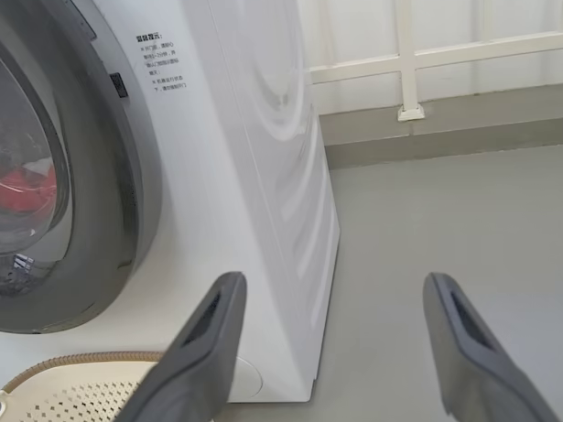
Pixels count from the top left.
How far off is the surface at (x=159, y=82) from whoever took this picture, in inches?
15.8 in or so.
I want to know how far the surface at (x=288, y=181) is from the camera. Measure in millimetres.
Close to 606 mm.
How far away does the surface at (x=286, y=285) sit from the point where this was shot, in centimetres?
It's about 55.1 cm away.
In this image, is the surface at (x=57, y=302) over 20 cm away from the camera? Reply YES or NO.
YES
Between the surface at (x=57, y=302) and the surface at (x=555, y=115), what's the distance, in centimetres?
About 117.4 cm apart.
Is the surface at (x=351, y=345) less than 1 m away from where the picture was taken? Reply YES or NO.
YES
